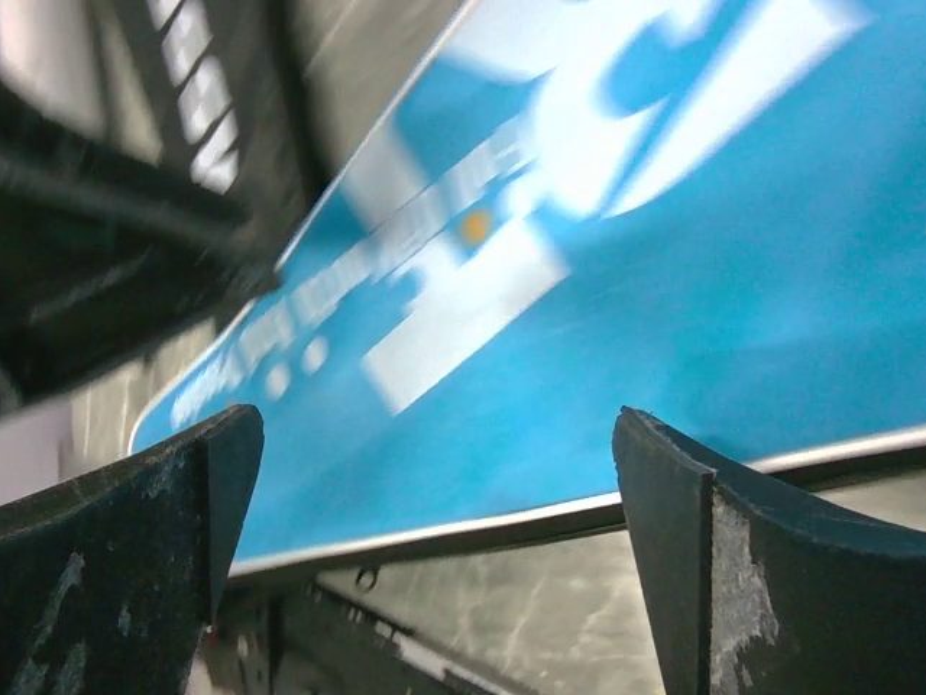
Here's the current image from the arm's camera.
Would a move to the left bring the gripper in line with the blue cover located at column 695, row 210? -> nope
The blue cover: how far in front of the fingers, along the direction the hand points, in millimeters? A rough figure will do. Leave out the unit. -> 47
